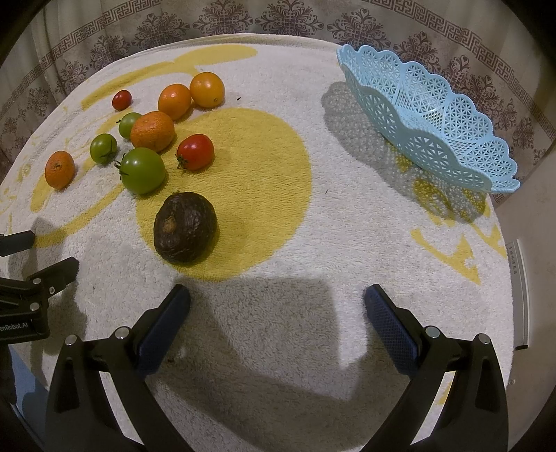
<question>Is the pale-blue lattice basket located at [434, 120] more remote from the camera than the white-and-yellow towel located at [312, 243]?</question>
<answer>yes</answer>
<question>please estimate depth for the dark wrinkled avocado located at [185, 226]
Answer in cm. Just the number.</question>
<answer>10.3</answer>
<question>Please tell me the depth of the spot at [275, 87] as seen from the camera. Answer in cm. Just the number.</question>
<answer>20.6</answer>
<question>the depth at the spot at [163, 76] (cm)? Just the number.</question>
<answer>23.0</answer>
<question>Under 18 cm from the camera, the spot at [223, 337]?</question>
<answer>yes</answer>
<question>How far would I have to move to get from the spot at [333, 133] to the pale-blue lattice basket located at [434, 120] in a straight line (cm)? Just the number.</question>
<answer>17.4</answer>
